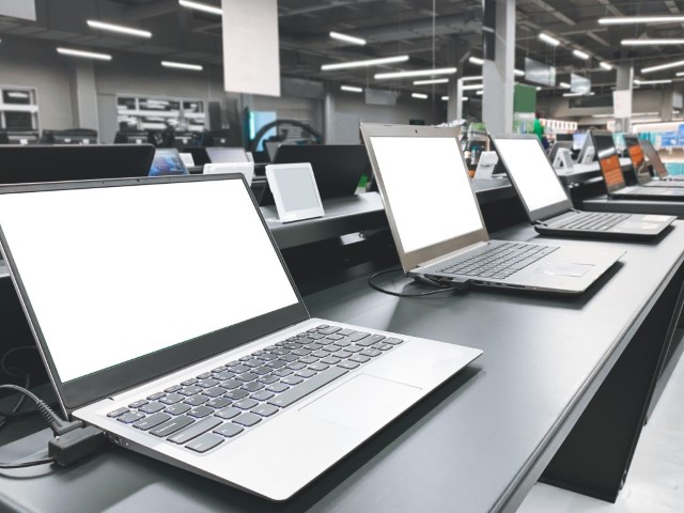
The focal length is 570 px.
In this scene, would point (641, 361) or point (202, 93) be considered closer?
point (641, 361)

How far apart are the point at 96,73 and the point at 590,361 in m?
11.3

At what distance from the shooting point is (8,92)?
9.41 m

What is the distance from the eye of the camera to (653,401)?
2109mm

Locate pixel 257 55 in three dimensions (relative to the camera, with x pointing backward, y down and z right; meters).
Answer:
(-3.24, -1.14, -0.48)

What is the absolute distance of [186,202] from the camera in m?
0.73

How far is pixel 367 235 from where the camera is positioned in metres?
1.46

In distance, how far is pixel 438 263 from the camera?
3.71 feet

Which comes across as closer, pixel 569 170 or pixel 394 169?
pixel 394 169

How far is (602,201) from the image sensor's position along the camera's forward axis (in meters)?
2.22

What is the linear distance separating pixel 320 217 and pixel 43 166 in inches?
18.5

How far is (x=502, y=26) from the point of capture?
5.68 meters

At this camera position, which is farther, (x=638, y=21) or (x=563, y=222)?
(x=638, y=21)

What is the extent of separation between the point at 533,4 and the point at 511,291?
8.71 meters

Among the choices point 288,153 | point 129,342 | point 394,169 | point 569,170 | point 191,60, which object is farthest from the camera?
point 191,60

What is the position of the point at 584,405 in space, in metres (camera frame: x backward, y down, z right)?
(-0.62, 0.16, 0.26)

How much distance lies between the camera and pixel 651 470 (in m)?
1.70

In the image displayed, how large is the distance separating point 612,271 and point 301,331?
747 mm

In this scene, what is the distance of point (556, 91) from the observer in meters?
19.6

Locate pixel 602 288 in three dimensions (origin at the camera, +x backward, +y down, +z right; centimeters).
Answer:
(-105, 6, 48)

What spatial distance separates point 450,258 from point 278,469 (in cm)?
81

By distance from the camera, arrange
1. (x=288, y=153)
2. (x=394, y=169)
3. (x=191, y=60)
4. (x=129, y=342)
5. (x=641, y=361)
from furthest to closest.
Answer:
(x=191, y=60) > (x=641, y=361) > (x=288, y=153) > (x=394, y=169) > (x=129, y=342)

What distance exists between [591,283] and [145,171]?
2.64 feet
